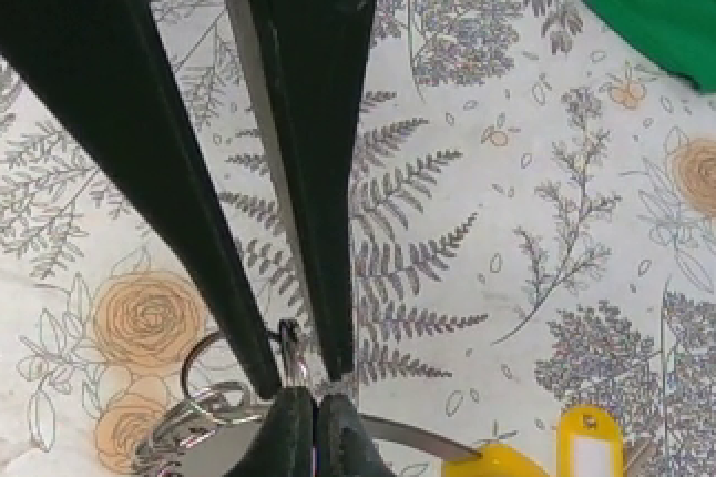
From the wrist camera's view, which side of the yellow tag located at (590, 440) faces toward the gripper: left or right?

left

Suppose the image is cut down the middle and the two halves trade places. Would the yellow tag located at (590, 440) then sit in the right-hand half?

no

